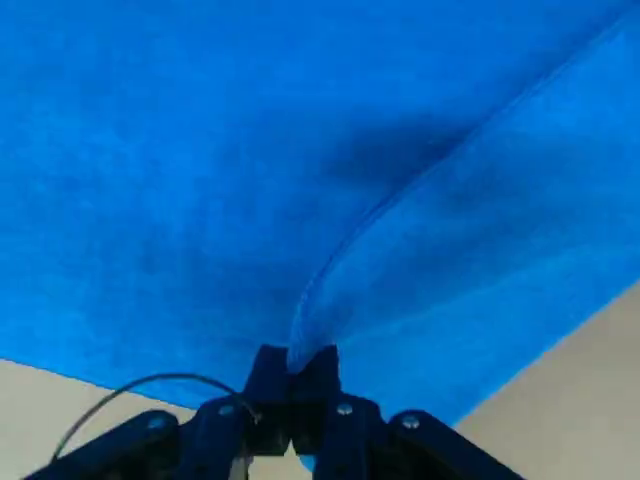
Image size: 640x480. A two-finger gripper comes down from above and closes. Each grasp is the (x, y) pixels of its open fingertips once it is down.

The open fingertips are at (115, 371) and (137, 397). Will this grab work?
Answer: Yes

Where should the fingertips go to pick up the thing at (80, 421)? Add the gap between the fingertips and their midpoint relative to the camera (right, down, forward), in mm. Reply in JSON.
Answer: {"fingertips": [[120, 371], [138, 393]], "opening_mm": 26, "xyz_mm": [-167, 120, 332]}

